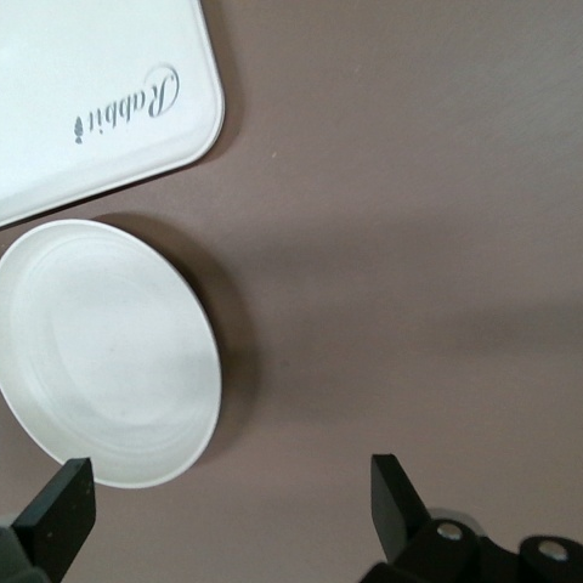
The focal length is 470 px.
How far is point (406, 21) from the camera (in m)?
0.24
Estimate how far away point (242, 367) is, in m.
0.32
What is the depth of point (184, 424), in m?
0.34
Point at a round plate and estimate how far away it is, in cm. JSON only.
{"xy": [103, 351], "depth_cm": 35.8}
